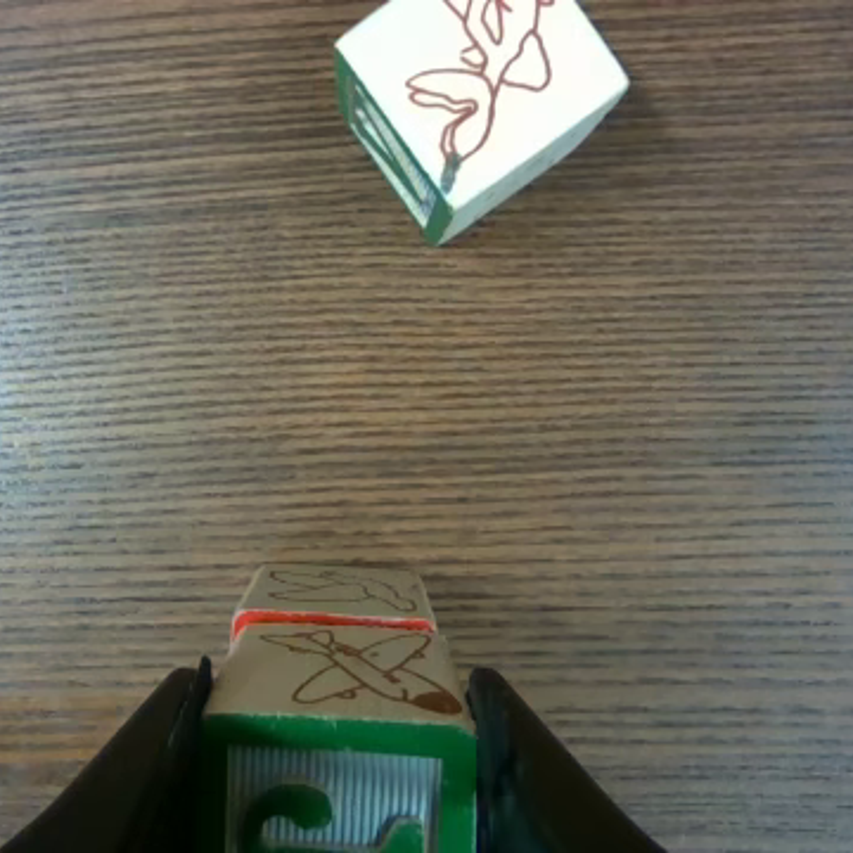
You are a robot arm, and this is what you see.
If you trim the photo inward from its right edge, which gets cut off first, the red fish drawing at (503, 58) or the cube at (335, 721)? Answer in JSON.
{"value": "the red fish drawing"}
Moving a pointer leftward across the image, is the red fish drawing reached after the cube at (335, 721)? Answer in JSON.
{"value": "no"}
